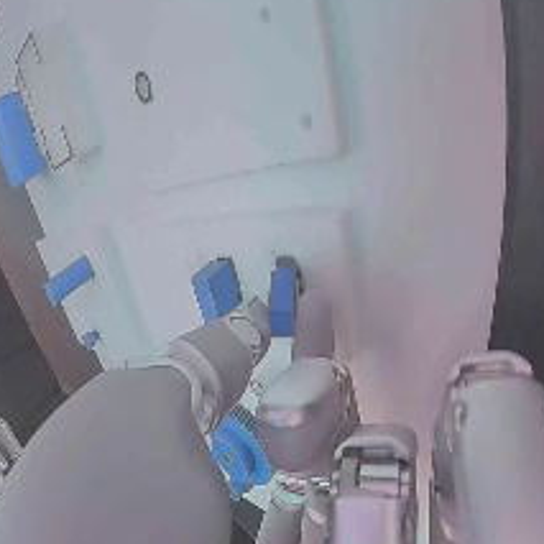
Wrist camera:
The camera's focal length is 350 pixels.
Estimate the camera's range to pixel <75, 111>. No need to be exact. roughly 0.18 m
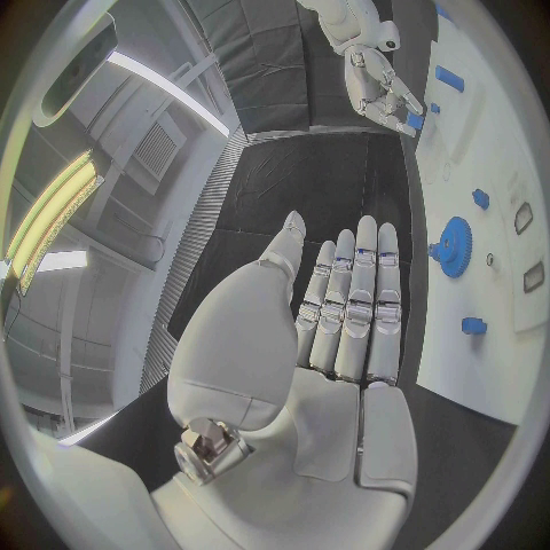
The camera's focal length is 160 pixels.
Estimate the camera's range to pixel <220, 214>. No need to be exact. roughly 1.16 m
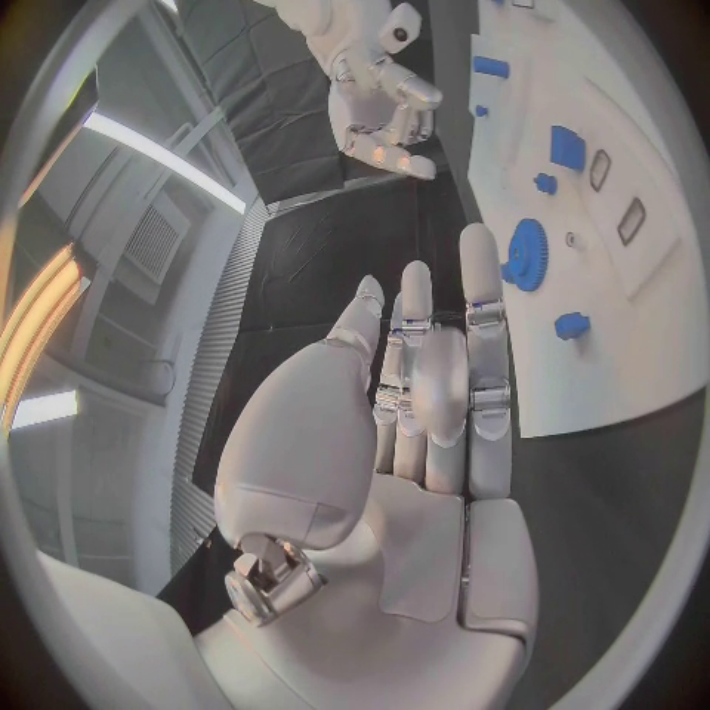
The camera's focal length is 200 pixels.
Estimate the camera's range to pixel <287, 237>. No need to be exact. roughly 1.15 m
